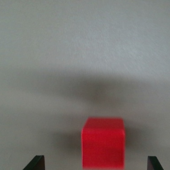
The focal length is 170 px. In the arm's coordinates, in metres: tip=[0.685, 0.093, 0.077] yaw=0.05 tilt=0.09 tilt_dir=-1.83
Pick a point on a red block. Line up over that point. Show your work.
Red block: pixel (103, 143)
Spot straight below the gripper: (98, 148)
Error right in the picture ≈ 0.005 m
Error up in the picture ≈ 0.006 m
Picture right, in the arm's axes = (cos(yaw), sin(yaw)) = (cos(0.05), sin(0.05)) = (0.999, 0.050)
Picture up, in the arm's axes = (-sin(yaw), cos(yaw)) = (-0.050, 0.999)
Move = error right × picture right + error up × picture up = 0.005 × (0.999, 0.050) + 0.006 × (-0.050, 0.999) = (0.005, 0.006) m
New position = tip + move = (0.685, 0.093) + (0.005, 0.006) = (0.690, 0.099) m
Distance to move = √(0.005² + 0.006²) = 0.008 m
Already lined up (within 0.02 m)? 0.008 < 0.02, so yes
